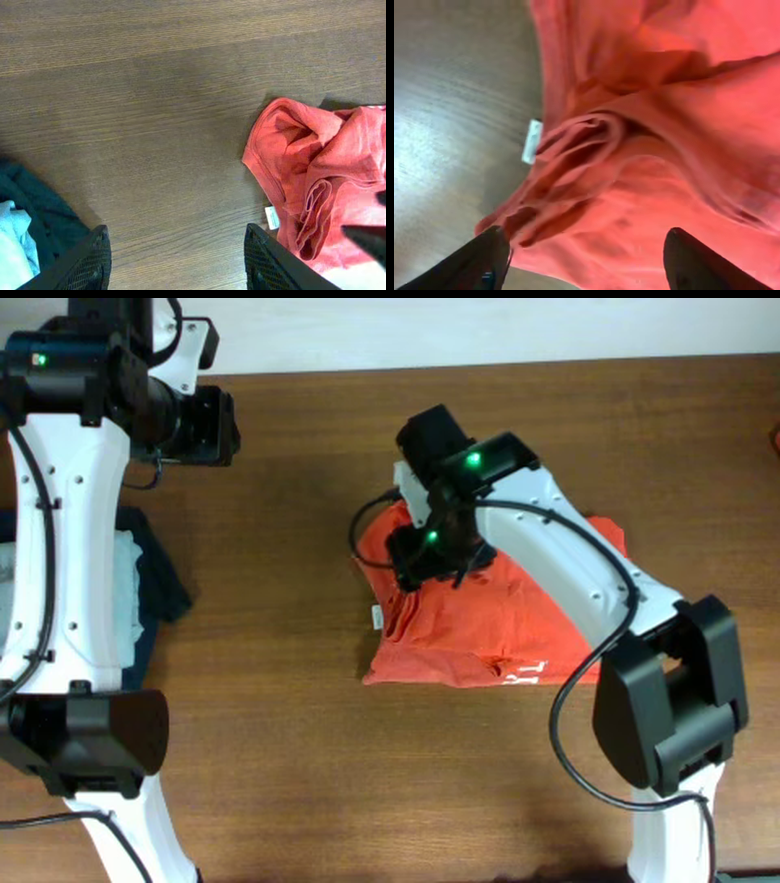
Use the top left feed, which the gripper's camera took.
how far forward must the claw go to be level with the small white neck label seen at [273, 217]
Answer in cm. A rough figure will do. Format: JSON
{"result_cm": 22}
Do you know how far the fingertips are from the dark garment seen at [9, 189] in cm? A rough figure will do. Format: JSON
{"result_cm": 25}
For alignment with the folded T-shirt seen at [339, 168], would you move the gripper left or right? Format: JSON
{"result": "right"}
Check whether the small white neck label seen at [273, 217] lies right of the TCP. Format: JSON
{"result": true}
Guess how far the folded T-shirt seen at [339, 168] is from the lens. Answer in cm. A rough figure will do. Format: JSON
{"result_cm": 36}
